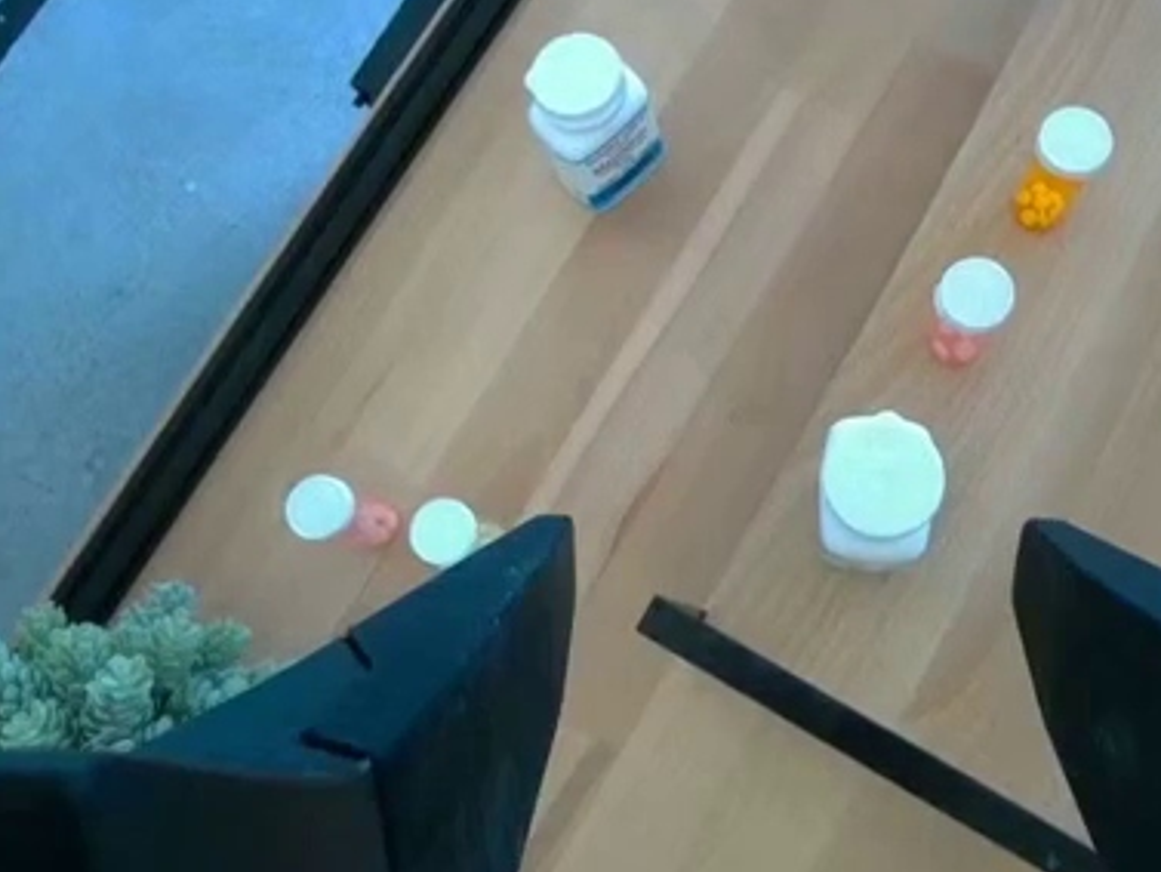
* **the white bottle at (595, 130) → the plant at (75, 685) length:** 11.4 inches
